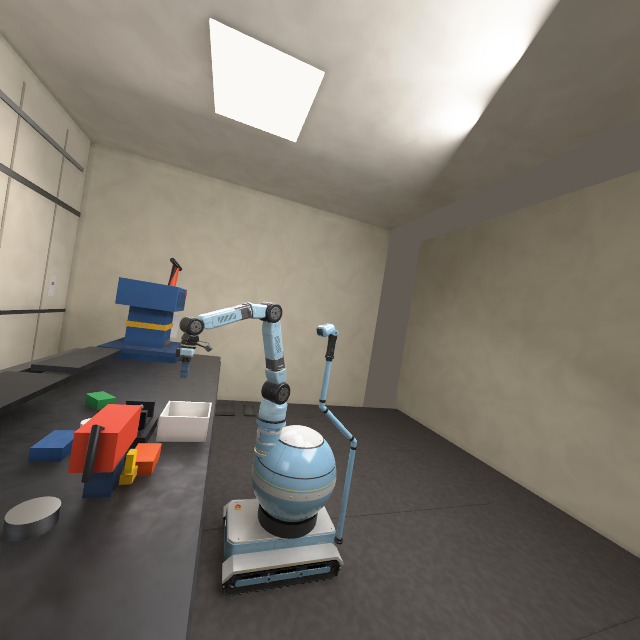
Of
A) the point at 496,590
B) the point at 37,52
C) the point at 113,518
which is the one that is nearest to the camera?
the point at 113,518

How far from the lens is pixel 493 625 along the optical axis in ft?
4.846

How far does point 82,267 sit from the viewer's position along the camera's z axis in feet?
11.883

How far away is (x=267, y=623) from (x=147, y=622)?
1.176m

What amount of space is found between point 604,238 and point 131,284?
4535 millimetres

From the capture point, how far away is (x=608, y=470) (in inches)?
95.66

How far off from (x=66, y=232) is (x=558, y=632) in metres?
5.547

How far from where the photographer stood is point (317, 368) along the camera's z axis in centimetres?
475.1

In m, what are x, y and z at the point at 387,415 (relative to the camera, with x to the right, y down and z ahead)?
(1.182, 1.672, 4.806)

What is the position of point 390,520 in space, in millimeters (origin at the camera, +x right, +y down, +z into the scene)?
(556, 1581, 2165)

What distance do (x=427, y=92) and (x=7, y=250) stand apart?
3.892 metres

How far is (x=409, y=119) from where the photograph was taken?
236.4cm

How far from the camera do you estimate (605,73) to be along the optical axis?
173.7cm

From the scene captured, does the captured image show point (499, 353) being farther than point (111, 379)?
Yes

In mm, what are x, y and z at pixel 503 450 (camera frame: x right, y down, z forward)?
(2211, 1573, 3308)

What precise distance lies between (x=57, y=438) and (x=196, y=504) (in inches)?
24.10

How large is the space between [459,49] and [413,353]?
4189 mm

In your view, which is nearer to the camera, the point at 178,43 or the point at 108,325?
the point at 178,43

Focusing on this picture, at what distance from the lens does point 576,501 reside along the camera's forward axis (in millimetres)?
2603

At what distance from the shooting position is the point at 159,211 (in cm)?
386.8

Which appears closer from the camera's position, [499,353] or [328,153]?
[328,153]

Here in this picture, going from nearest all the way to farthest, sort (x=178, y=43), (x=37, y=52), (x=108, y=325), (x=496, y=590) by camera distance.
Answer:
(x=496, y=590) → (x=178, y=43) → (x=37, y=52) → (x=108, y=325)

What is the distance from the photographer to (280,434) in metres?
1.683
